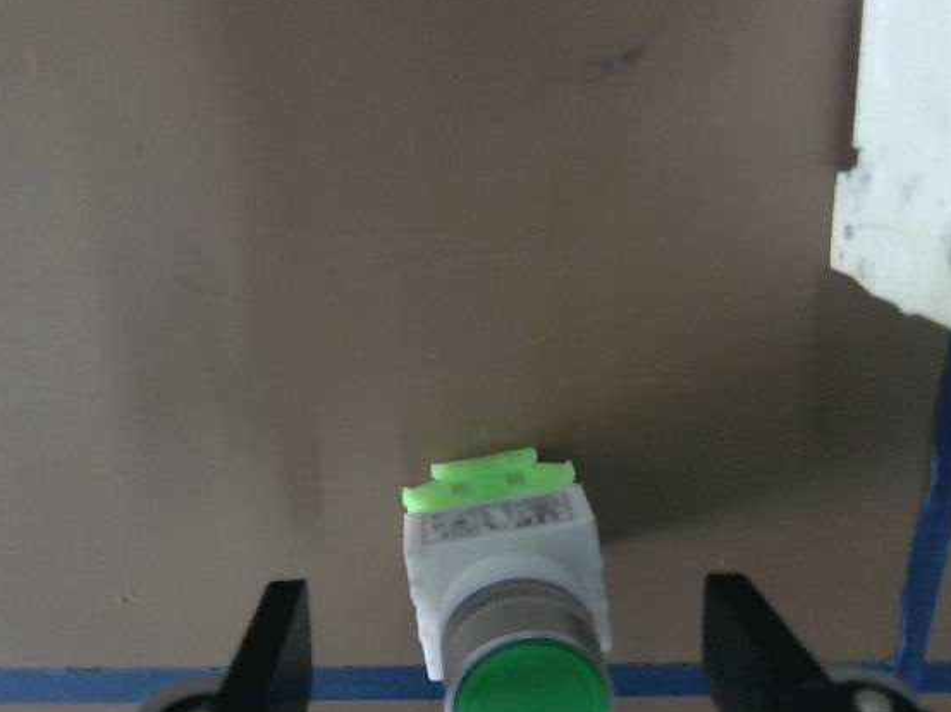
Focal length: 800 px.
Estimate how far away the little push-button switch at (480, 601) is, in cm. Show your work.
Actual size ≈ 3.6 cm
Endpoints: (415, 611), (602, 584)
Size in pixels = √((602 - 415)² + (611 - 584)²) = 189 px
Distance from the camera = focal length · actual size / size in pixels = 800 · 3.6 / 189 = 15.2 cm
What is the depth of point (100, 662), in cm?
19.3
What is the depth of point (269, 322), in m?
0.173
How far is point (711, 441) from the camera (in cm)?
18.3
